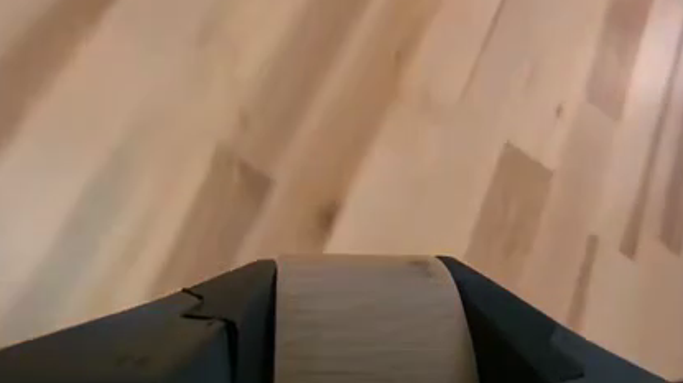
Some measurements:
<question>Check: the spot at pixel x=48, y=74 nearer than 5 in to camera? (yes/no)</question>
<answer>No</answer>
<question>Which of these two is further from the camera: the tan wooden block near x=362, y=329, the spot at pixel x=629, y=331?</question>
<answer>Between the tan wooden block near x=362, y=329 and the spot at pixel x=629, y=331, the object deeper in the scene is the spot at pixel x=629, y=331.</answer>
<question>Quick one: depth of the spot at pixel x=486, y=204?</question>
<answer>The spot at pixel x=486, y=204 sits 14.6 in from the camera.</answer>
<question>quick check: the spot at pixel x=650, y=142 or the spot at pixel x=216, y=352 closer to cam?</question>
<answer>Measured from the camera, the closer of the spot at pixel x=650, y=142 and the spot at pixel x=216, y=352 is the spot at pixel x=216, y=352.</answer>
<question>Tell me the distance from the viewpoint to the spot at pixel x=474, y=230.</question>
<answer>From the lens, the spot at pixel x=474, y=230 is about 14.3 in away.</answer>
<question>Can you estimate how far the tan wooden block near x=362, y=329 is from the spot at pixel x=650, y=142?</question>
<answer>A string stretched from the spot at pixel x=650, y=142 to the tan wooden block near x=362, y=329 would measure 17.7 in.</answer>
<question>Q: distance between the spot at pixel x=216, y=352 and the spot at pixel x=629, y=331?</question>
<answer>As the crow flies, the spot at pixel x=216, y=352 to the spot at pixel x=629, y=331 is 16.2 in.</answer>
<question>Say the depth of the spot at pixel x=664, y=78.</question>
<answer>The range from the camera to the spot at pixel x=664, y=78 is 18.9 in.</answer>
